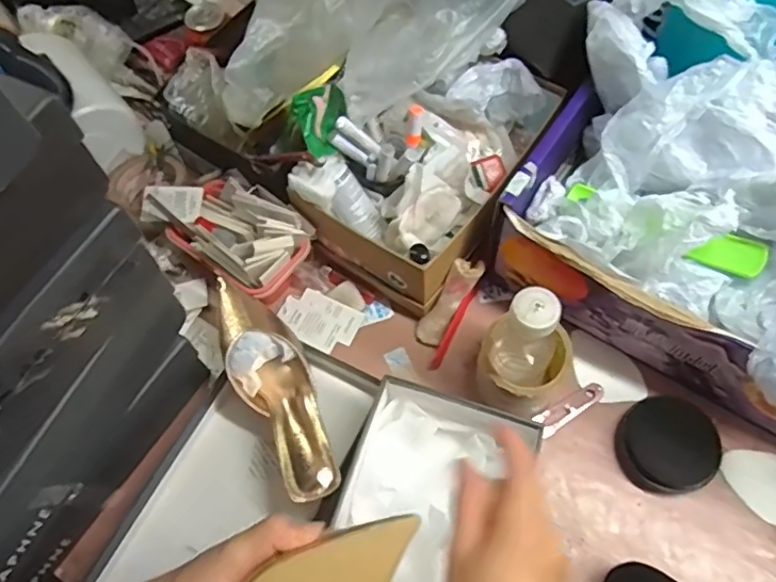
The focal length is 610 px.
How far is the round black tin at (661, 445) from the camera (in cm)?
60.0
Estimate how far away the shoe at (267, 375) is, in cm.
60.8
